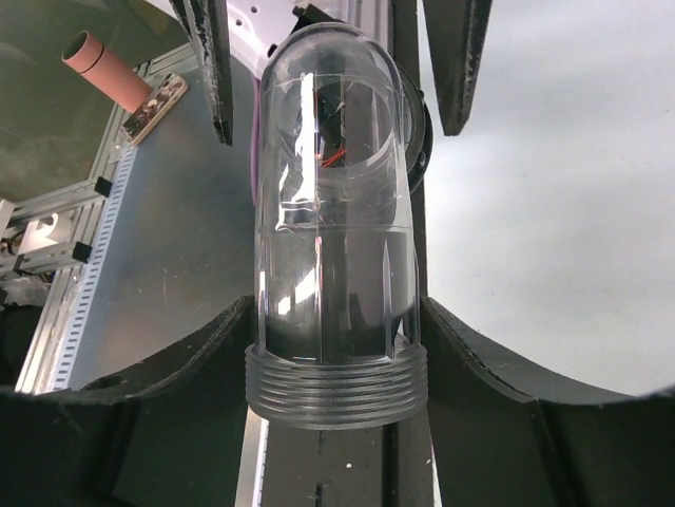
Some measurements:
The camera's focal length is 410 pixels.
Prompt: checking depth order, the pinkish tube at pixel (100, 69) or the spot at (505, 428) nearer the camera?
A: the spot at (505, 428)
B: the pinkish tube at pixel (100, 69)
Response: A: the spot at (505, 428)

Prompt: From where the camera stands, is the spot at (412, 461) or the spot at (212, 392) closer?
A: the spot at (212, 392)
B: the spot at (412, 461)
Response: A: the spot at (212, 392)

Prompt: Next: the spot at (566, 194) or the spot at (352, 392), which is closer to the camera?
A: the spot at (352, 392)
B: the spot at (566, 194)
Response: A: the spot at (352, 392)

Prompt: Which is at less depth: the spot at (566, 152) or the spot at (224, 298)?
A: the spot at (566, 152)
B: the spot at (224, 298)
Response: A: the spot at (566, 152)

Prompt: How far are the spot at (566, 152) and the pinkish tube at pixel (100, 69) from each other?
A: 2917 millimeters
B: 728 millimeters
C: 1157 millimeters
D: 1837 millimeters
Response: B: 728 millimeters

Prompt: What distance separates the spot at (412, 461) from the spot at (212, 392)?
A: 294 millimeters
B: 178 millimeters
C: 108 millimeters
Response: A: 294 millimeters

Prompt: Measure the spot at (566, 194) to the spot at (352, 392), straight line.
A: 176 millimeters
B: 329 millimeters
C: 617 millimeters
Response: B: 329 millimeters

